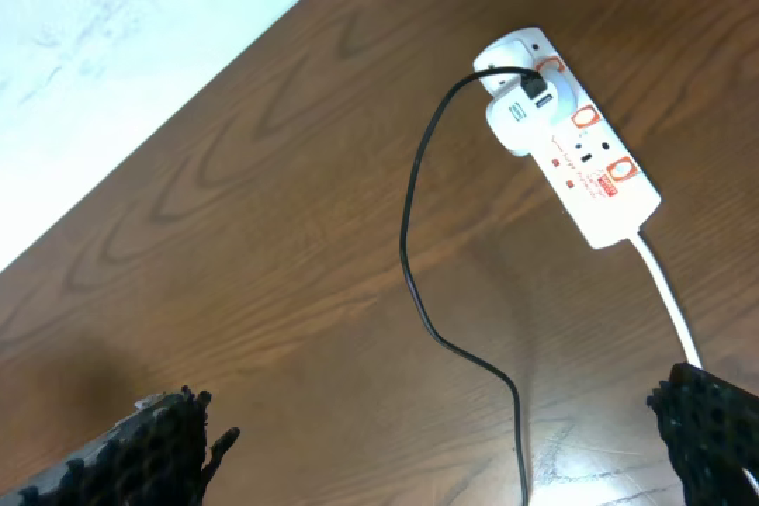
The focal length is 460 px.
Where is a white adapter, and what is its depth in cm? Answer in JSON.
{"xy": [551, 127], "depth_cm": 36.9}
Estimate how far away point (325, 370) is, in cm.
49.3
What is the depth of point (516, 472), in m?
0.412
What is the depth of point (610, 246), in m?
0.393
